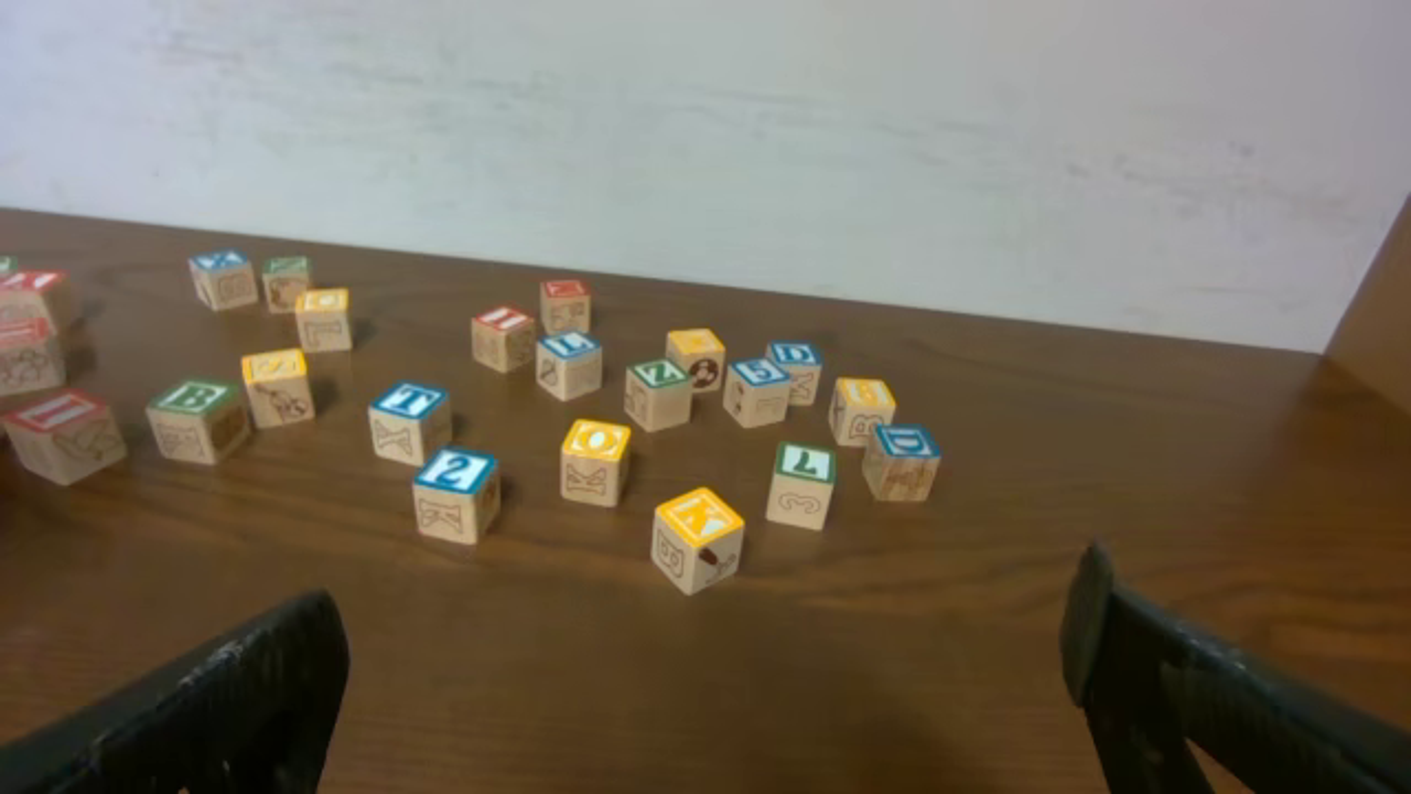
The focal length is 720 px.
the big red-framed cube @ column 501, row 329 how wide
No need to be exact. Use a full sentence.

The real width of the big red-framed cube @ column 501, row 329 is roughly 39mm.

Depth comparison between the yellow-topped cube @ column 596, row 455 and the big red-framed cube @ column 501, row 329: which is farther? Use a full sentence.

For the yellow-topped cube @ column 596, row 455 versus the big red-framed cube @ column 501, row 329, the deeper object is the big red-framed cube.

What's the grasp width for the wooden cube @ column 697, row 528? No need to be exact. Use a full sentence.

The physical width of the wooden cube @ column 697, row 528 comes out to 46mm.

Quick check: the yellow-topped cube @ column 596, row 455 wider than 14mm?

yes

